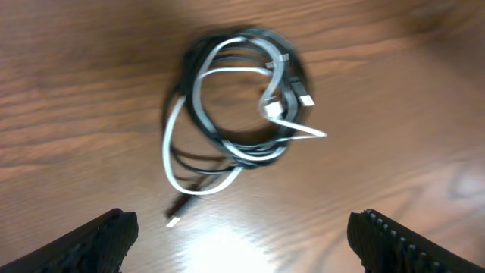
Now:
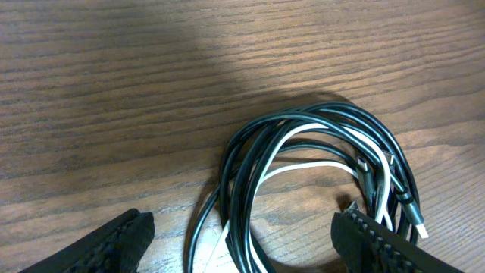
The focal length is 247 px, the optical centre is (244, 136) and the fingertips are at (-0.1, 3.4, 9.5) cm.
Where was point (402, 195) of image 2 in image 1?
[292, 78]
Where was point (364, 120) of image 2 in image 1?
[273, 36]
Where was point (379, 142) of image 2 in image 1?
[281, 48]
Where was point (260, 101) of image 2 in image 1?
[205, 31]
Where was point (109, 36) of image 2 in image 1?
out of view
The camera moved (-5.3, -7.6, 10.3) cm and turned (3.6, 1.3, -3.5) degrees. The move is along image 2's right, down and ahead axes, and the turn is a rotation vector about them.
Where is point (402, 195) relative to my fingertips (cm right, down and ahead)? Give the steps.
Match in image 1: (292, 78)
Lens distortion: small
Without the rotation = (292, 78) rotated by (-3.6, -1.3, 3.5) degrees = (289, 97)
Parallax in x = 289 - 402 = -113 px
Pixels from centre = 289 - 244 = 45 px
Depth = (focal length * move right - pixels from centre * move ahead) / parallax = (247 * (-5.3) - 45 * 10.3) / (-113) = (-1309.1 - 463.5) / (-113) = -1772.6 / (-113) = 15.7 cm
Right of the camera = (x - centre x) * depth / focal length = (402 - 244) * 15.7 / 247 = 10.0 cm
Down from the camera = (y - centre y) * depth / focal length = (195 - 136) * 15.7 / 247 = 3.8 cm
From the fingertips = (right, down, depth) - fingertips = (10.0, 3.8, 15.7) - (-0.1, 3.4, 9.5) = (10.1, 0.4, 6.2) cm
If I closed now, would that point be between the fingertips? no
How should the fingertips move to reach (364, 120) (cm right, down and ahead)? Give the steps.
Match in image 1: (273, 36)
Lens distortion: small
Without the rotation = (273, 36) rotated by (-3.6, -1.3, 3.5) degrees = (272, 56)
Parallax in x = 272 - 364 = -92 px
Pixels from centre = 272 - 244 = 28 px
Depth = (focal length * move right - pixels from centre * move ahead) / parallax = (247 * (-5.3) - 28 * 10.3) / (-92) = (-1309.1 - 288.4) / (-92) = -1597.5 / (-92) = 17.4 cm
Right of the camera = (x - centre x) * depth / focal length = (364 - 244) * 17.4 / 247 = 8.5 cm
Down from the camera = (y - centre y) * depth / focal length = (120 - 136) * 17.4 / 247 = -1.1 cm
From the fingertips = (right, down, depth) - fingertips = (8.5, -1.1, 17.4) - (-0.1, 3.4, 9.5) = (8.6, -4.5, 7.9) cm
If I closed now, would that point be between the fingertips? no
